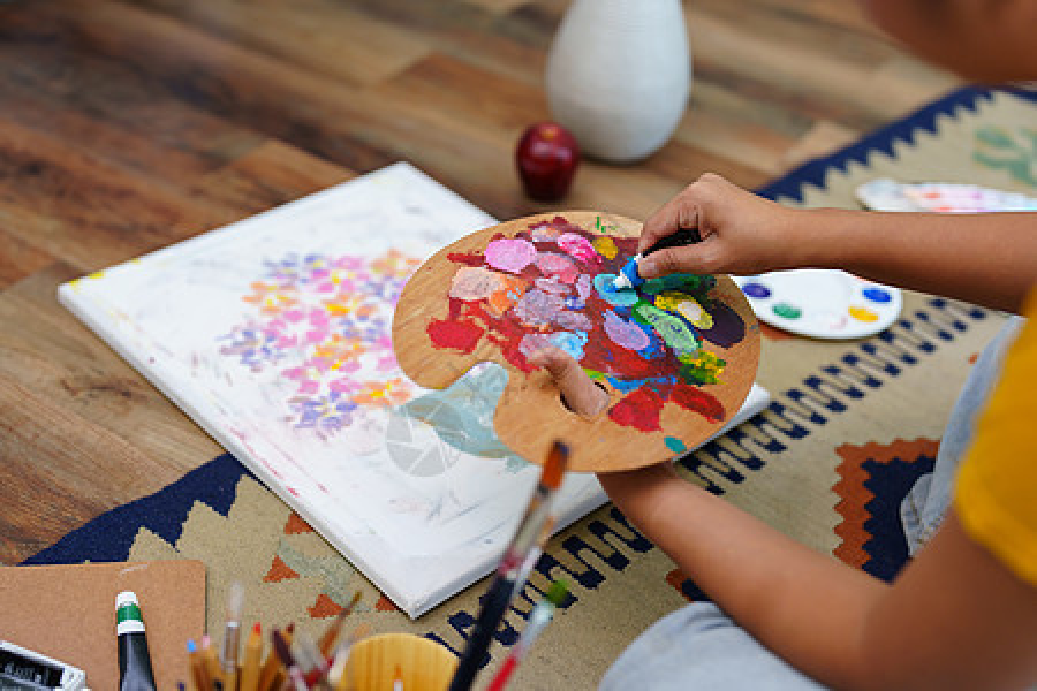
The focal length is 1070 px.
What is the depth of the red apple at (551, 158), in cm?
158.1
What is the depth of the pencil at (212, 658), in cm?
65.8
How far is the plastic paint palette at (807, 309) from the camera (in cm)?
146.5
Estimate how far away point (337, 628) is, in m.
0.67
